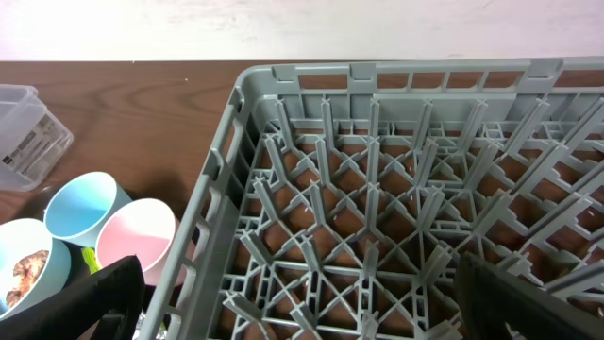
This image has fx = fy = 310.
From the lens, the grey rack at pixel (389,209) is about 13 inches away.
The side-to-side move that centers the gripper on the pink cup is 6 inches left.
In this image, the grey rack sits on the gripper's right.
